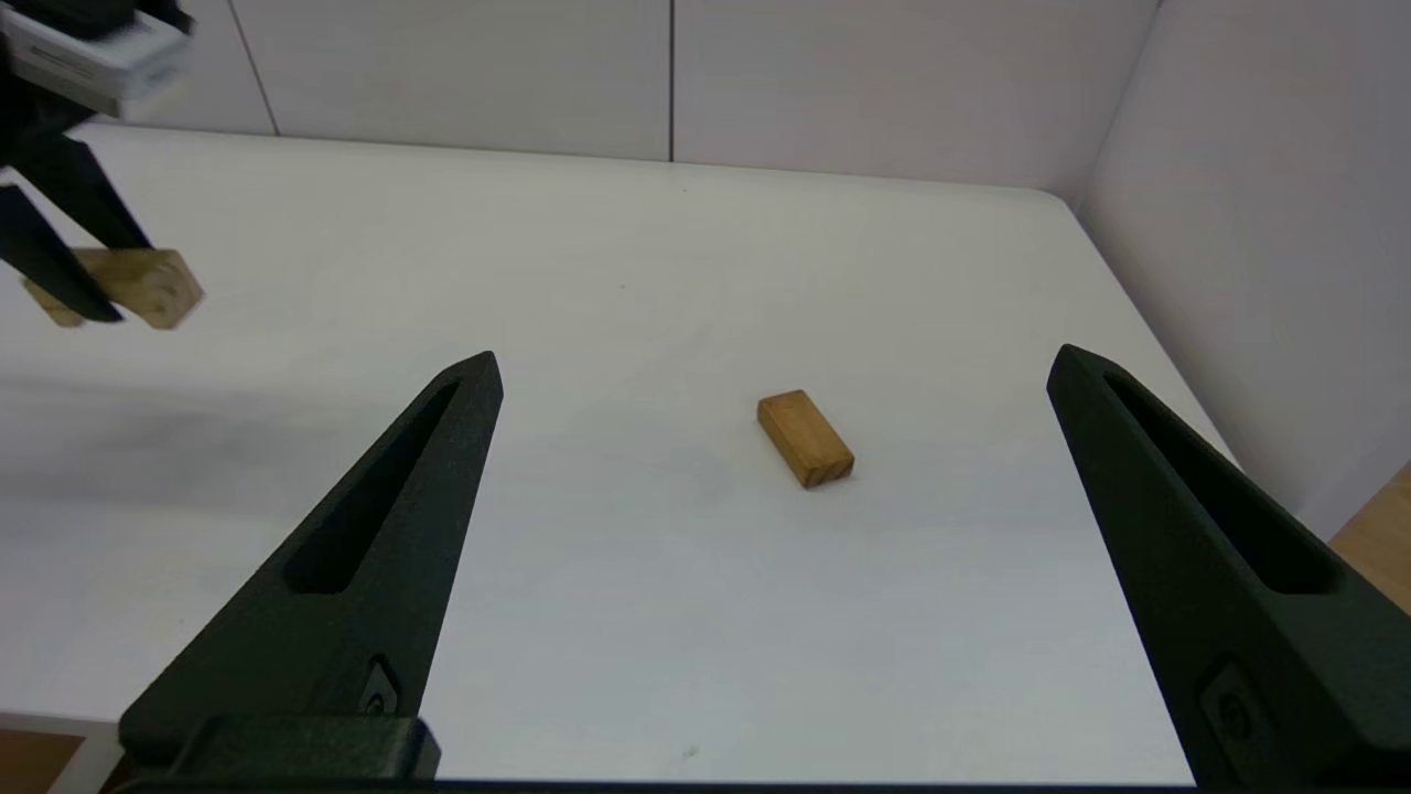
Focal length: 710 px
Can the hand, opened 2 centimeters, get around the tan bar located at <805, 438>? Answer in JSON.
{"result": false}
